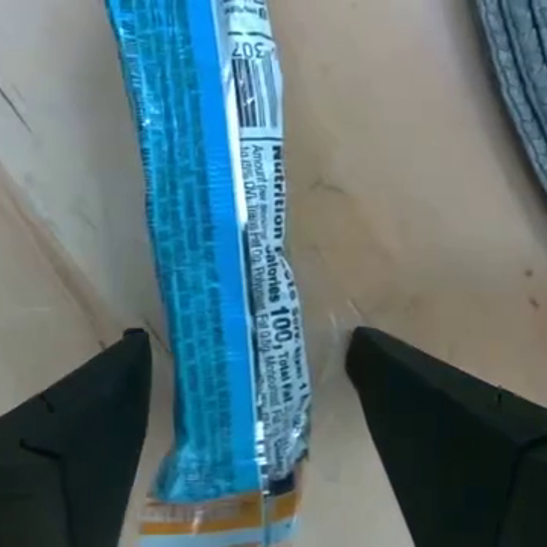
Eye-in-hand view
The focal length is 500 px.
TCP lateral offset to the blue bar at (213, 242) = 1 cm left
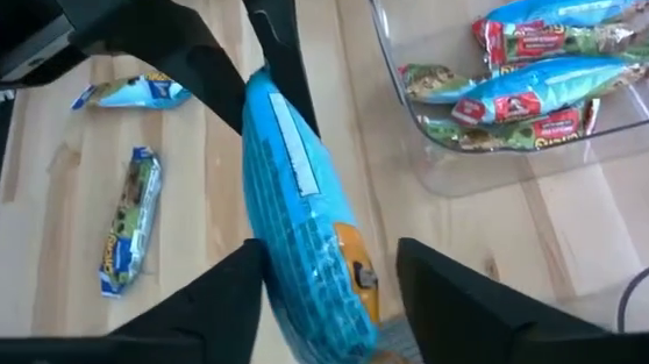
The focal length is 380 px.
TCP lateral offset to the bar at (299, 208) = 1 cm left
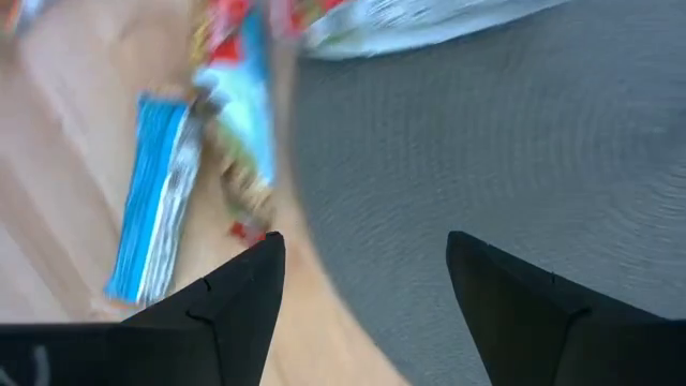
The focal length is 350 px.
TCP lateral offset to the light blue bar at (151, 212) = 10 cm left
